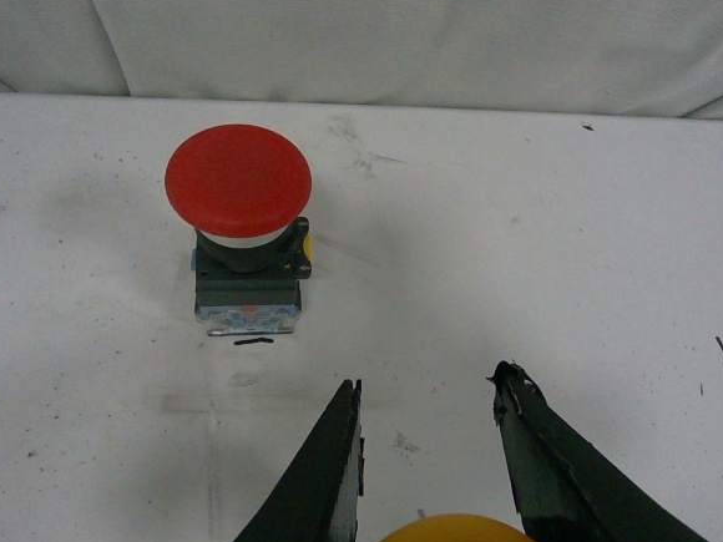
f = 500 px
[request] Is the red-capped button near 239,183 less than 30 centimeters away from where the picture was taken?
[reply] Yep
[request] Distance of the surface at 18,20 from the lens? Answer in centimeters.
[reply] About 19.2 centimeters
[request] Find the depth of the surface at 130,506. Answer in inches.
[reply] About 6.1 inches
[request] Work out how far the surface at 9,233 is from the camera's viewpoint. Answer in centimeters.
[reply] About 19.6 centimeters
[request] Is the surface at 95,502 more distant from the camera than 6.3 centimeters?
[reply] Yep
